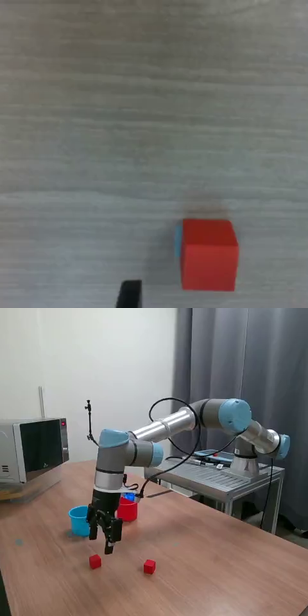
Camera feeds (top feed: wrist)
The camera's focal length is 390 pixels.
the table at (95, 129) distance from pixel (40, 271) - 8.7 cm
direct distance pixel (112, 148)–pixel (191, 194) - 4.8 cm
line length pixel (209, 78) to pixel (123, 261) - 10.9 cm
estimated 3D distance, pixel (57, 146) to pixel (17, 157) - 2.1 cm
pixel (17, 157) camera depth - 19.6 cm
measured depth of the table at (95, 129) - 19.0 cm
